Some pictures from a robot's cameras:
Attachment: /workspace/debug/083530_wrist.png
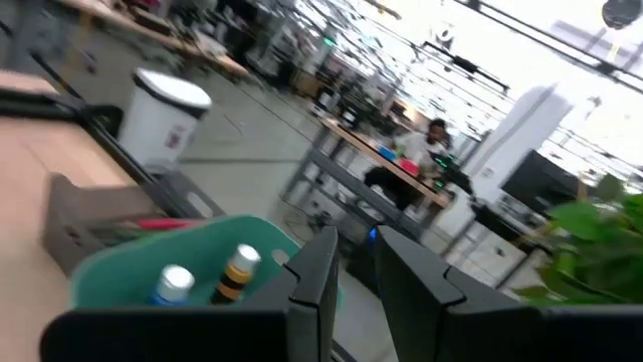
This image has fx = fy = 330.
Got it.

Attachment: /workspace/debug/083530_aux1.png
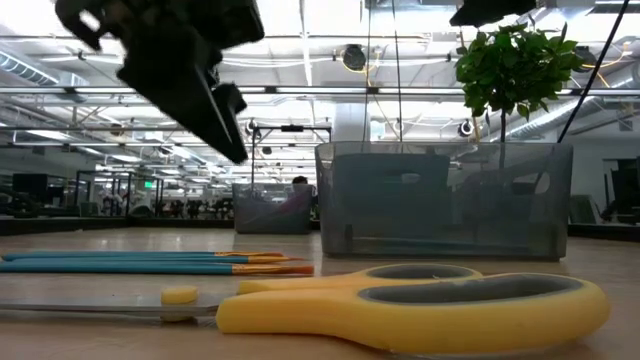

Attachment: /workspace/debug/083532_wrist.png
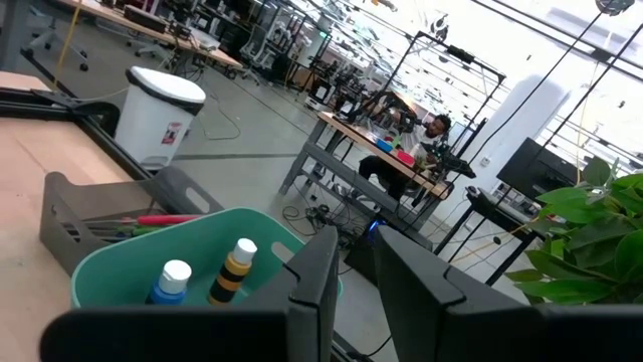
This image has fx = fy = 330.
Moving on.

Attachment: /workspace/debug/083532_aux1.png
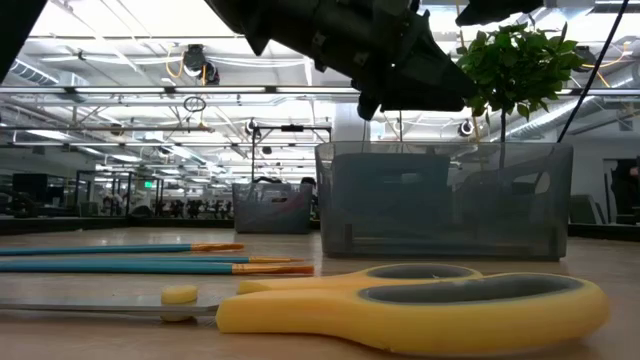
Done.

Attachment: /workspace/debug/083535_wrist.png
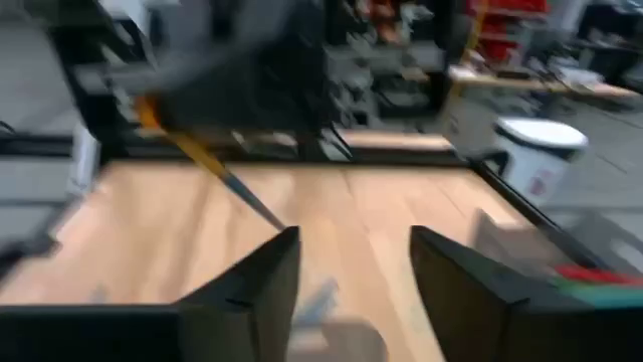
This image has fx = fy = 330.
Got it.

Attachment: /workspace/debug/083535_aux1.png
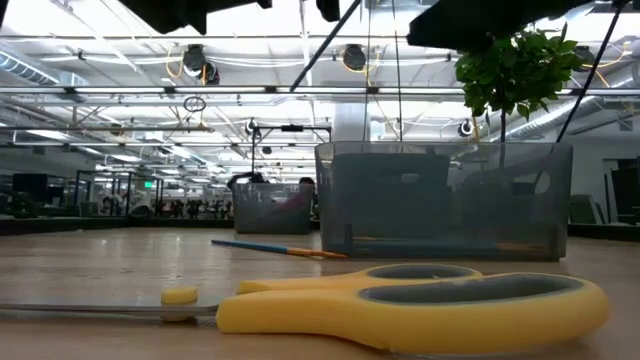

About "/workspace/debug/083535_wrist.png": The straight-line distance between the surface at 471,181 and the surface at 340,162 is 0.9 feet.
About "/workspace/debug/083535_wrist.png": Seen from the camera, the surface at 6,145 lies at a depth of 1.8 feet.
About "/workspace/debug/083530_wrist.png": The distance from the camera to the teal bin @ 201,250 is 1.3 feet.
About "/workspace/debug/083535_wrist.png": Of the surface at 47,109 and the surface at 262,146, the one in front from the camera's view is the surface at 262,146.
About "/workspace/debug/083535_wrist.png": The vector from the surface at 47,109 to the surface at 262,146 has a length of 10.0 feet.
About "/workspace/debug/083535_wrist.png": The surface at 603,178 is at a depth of 9.3 feet.
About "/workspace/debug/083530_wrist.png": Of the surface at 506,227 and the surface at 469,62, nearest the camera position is the surface at 506,227.
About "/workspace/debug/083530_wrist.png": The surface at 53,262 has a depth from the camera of 1.2 feet.
